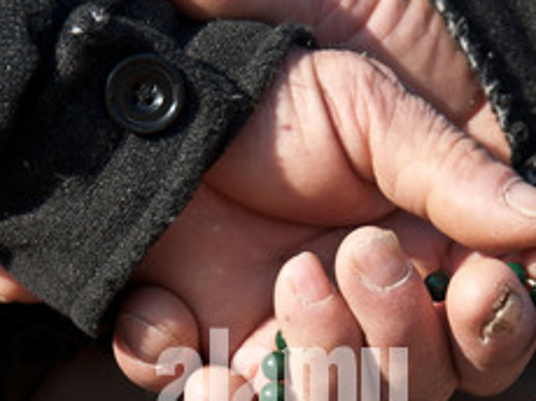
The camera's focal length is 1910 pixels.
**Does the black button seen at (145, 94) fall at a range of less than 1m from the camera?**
yes

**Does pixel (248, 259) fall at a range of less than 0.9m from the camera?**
yes

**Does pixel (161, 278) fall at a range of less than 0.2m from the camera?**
no

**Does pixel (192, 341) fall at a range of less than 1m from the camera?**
yes

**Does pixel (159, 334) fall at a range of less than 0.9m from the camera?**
yes

